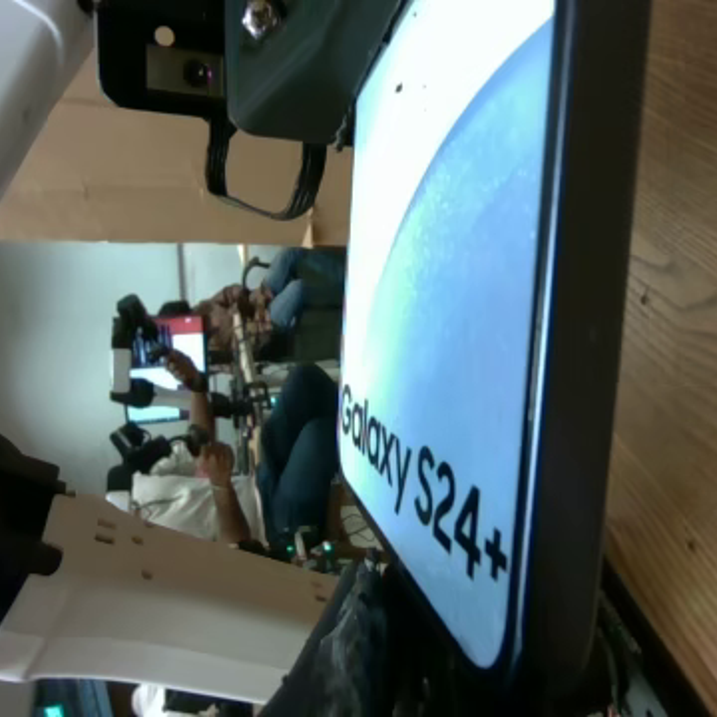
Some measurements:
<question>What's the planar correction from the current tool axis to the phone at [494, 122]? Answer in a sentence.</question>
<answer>Lining up the fingers on the phone at [494, 122] means moving them 8 mm right and 65 mm up.</answer>
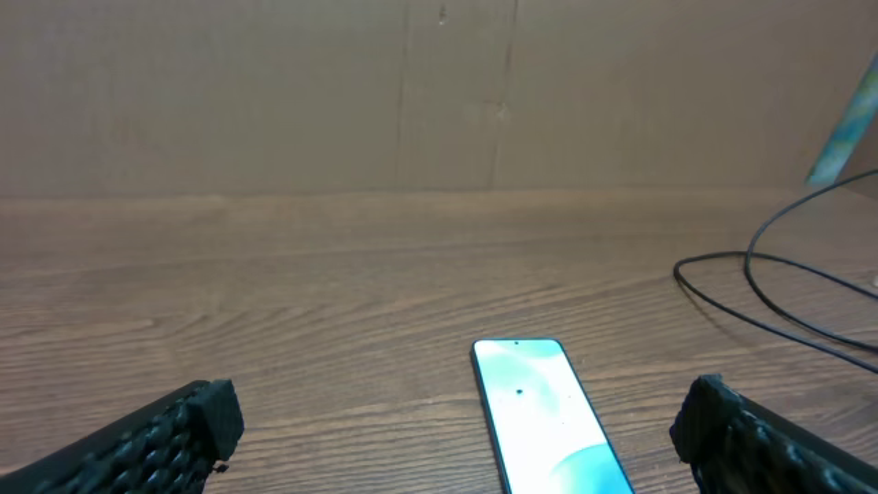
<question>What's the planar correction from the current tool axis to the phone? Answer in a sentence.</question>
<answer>Lining up the fingers on the phone means moving them 71 mm right and 164 mm down.</answer>
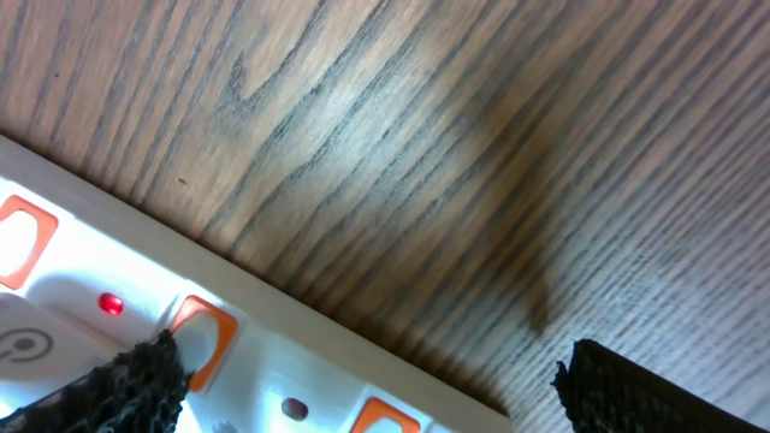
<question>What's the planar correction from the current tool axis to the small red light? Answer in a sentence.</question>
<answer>Lining up the fingers on the small red light means moving them 69 mm left and 10 mm up.</answer>
